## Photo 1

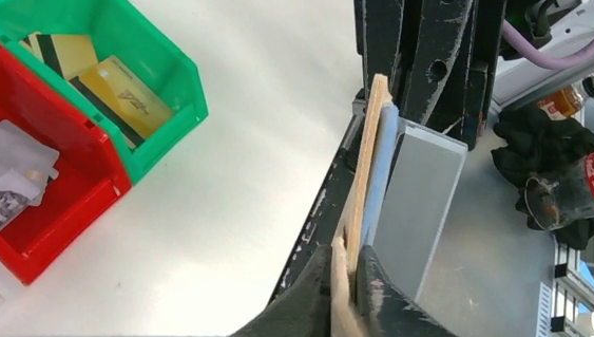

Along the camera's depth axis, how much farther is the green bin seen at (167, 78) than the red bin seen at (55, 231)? 111 mm
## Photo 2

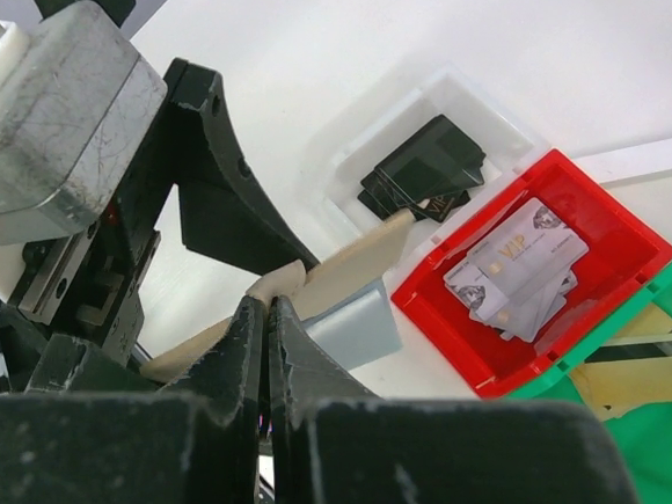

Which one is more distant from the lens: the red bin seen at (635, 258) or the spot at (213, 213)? the red bin seen at (635, 258)
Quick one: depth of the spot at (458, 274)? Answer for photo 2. 478 mm
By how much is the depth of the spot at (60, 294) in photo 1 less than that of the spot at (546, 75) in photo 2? 120 mm
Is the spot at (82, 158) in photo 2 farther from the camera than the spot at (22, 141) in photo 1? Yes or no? no
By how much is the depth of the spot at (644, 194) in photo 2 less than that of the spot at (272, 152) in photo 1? 91 mm
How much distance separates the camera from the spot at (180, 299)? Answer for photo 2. 512 mm
